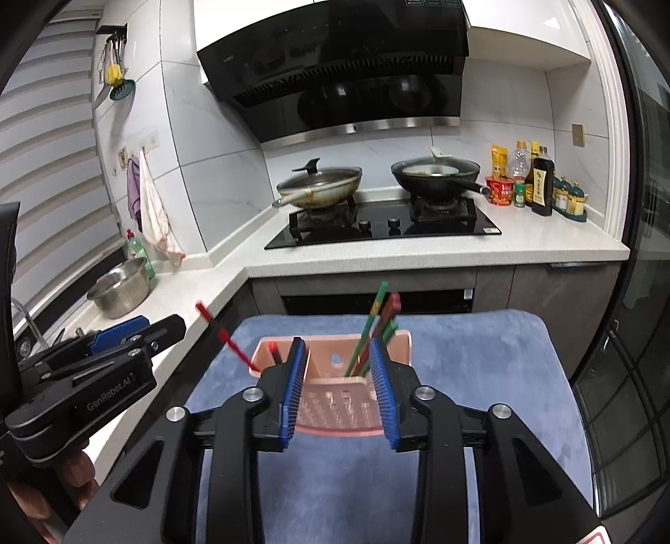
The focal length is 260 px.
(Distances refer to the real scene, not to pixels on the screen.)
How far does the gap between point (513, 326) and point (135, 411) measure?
763 millimetres

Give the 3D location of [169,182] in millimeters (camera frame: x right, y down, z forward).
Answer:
(-540, -319, 666)

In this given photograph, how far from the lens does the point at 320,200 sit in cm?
83.4

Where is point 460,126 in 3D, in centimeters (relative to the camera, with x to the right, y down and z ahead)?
(54.2, -67.8, 89.4)

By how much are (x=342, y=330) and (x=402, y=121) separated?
875 millimetres

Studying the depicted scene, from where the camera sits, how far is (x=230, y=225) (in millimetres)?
913

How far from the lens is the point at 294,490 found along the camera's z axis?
261 mm

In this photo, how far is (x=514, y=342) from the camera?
39.4cm

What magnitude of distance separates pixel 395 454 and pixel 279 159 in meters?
1.240

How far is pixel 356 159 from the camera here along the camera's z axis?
1.081 m

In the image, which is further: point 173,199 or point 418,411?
point 173,199

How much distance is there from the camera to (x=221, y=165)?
837 mm

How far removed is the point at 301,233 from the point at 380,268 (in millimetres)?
347

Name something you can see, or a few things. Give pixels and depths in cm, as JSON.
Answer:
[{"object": "pink perforated utensil holder", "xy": [335, 406], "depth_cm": 28.8}, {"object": "single red chopstick", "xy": [235, 347], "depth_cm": 26.4}, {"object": "blue cloth", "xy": [482, 368], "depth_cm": 37.1}]

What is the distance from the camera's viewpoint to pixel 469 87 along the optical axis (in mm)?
781

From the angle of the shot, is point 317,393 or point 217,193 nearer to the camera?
point 317,393

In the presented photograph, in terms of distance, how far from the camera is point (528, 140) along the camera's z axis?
0.827m

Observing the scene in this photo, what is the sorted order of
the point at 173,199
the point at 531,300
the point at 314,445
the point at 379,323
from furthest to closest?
the point at 173,199
the point at 531,300
the point at 314,445
the point at 379,323
